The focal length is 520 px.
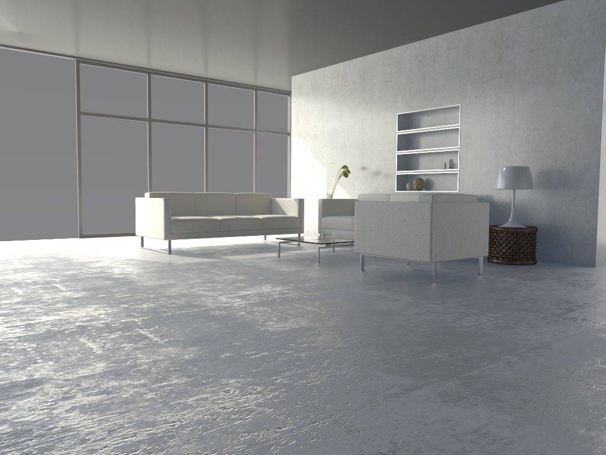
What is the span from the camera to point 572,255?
4995 millimetres

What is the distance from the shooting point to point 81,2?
16.9ft

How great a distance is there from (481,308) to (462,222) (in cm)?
116

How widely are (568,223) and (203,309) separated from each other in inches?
148

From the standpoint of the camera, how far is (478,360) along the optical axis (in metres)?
2.06

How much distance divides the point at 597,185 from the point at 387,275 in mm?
2220

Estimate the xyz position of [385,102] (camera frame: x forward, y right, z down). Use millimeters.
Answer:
(6774, 1066, -1608)

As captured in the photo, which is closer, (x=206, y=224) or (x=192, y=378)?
(x=192, y=378)

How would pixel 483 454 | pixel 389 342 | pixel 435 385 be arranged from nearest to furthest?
pixel 483 454, pixel 435 385, pixel 389 342

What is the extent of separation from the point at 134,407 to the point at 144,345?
0.66 meters

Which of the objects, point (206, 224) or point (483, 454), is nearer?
point (483, 454)

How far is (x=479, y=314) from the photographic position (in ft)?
9.35

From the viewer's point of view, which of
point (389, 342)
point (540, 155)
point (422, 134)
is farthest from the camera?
point (422, 134)

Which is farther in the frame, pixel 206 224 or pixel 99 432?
pixel 206 224

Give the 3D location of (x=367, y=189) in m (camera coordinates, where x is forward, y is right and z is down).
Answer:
(7.07, 0.87, -0.51)

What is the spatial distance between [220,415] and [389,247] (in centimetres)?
277

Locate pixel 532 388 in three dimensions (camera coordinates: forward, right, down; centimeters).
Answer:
(176, 77, 54)

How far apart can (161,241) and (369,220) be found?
3694mm

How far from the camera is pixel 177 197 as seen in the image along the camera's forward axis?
620cm

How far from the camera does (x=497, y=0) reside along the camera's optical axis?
196 inches

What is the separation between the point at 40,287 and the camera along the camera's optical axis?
3.55 meters

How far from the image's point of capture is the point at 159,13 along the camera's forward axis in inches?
214

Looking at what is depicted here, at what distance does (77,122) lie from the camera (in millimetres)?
7292
